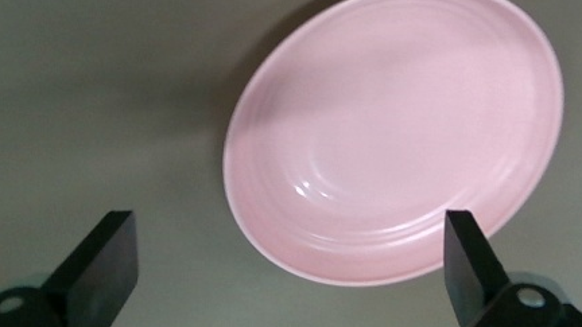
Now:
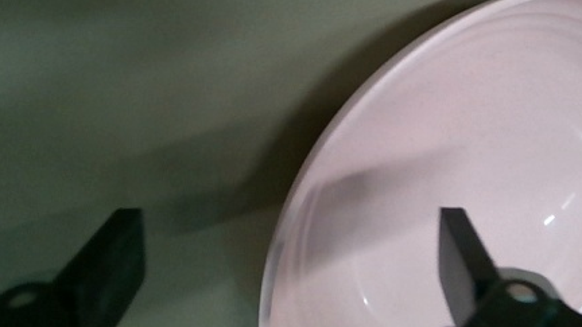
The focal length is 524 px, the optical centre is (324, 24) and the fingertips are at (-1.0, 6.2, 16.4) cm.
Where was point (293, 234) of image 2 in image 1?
[253, 96]
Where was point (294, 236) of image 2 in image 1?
[254, 97]
